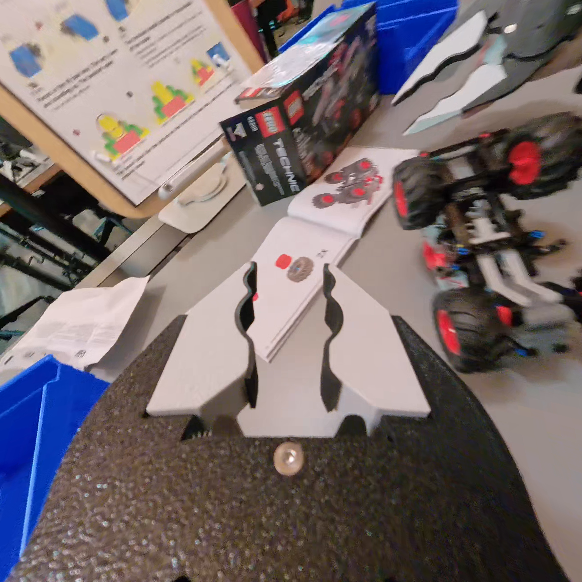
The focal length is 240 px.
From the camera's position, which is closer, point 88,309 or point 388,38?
point 88,309

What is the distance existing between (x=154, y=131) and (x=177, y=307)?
0.256 m

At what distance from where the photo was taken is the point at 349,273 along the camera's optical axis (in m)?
0.305

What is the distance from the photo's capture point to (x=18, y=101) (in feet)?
0.932

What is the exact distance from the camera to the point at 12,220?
1212 millimetres

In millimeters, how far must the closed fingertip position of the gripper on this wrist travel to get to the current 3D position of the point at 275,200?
312

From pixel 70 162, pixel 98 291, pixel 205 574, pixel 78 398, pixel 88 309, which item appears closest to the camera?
pixel 205 574

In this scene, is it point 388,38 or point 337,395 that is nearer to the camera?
point 337,395

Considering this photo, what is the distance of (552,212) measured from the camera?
260 millimetres

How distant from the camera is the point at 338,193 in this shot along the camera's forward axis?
1.226ft

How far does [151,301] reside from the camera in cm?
40.0

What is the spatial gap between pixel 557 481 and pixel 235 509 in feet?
0.792

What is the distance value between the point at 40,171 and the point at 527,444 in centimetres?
182.5

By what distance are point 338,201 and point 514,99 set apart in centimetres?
31.0

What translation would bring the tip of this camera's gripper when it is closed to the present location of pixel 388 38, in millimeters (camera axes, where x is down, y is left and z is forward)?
(-414, -166, 263)

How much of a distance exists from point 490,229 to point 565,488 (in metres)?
0.183

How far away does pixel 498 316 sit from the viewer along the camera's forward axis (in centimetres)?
14.1

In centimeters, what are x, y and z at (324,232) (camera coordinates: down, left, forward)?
(-8.1, -4.6, 34.1)

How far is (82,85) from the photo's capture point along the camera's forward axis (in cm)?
30.7

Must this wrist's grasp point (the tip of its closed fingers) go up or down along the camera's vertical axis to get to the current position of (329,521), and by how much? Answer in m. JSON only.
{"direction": "down", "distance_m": 0.054}

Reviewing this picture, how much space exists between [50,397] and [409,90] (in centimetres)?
50.3

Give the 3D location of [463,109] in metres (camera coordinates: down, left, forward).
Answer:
(-0.203, -0.192, 0.273)

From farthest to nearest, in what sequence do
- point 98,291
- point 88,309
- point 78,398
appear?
point 98,291
point 88,309
point 78,398

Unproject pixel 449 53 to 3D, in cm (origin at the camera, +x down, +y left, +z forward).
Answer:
(-25.9, -17.3, 26.6)

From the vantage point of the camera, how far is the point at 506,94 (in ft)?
0.825

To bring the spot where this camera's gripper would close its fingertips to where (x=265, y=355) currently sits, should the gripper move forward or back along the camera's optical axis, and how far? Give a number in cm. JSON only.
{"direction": "forward", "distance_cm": 12.8}
